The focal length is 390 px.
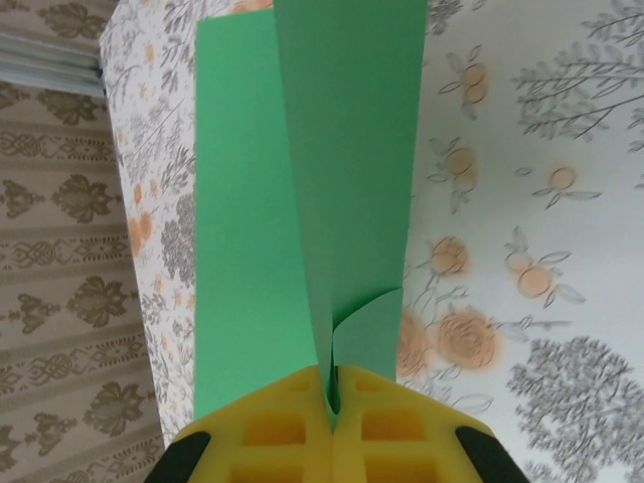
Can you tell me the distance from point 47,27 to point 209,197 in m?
0.483

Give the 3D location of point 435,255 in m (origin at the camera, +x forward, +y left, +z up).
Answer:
(0.191, -0.053, -0.006)

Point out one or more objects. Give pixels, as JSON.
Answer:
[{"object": "sheet", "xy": [302, 201]}]

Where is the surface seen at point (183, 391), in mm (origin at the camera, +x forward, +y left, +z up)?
(401, 146, -154)

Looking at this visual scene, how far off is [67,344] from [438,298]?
0.480 meters

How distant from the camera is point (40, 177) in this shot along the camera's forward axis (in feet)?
1.616

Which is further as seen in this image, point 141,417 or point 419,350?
point 141,417

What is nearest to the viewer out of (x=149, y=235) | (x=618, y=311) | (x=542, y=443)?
(x=618, y=311)

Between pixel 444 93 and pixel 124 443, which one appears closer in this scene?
pixel 444 93

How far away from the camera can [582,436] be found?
153 mm

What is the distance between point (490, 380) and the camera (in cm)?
17.7

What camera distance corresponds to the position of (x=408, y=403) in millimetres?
72

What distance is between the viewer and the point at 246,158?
5.90 inches

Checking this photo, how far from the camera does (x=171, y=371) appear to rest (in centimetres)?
41.6

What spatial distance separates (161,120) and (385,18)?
0.347m

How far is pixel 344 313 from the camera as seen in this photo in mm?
103

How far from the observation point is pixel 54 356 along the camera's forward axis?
0.465m

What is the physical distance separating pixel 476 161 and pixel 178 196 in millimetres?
286
